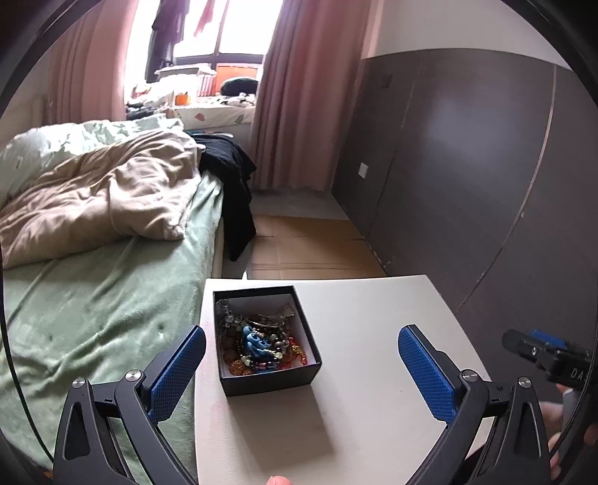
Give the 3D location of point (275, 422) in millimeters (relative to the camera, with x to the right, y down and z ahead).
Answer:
(-28, 176, 202)

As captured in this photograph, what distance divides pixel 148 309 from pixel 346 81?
1662 mm

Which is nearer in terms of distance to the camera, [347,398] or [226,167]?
[347,398]

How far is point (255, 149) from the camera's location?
1421 mm

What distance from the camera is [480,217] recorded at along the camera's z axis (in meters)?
0.588

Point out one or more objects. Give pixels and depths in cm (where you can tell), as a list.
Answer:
- beige quilt [101, 202]
- dark wall panel [467, 168]: 61.4 cm
- white table [374, 354]: 29.2 cm
- black open box [267, 377]: 20.0 cm
- bed [105, 299]: 26.4 cm

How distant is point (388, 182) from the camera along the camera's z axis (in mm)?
1102

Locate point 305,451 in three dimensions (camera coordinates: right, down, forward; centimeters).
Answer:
(0.5, 20.2, 17.9)

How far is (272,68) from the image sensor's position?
1.064 meters

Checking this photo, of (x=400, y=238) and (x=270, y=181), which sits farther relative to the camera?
(x=270, y=181)

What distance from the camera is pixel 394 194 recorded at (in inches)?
41.81

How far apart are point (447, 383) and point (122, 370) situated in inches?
12.54

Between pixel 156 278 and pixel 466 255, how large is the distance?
883 millimetres

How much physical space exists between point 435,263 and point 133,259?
966 mm

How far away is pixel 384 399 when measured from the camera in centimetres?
23.9

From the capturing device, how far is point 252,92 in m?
1.361

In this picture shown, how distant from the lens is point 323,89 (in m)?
1.241

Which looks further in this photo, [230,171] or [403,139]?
[403,139]
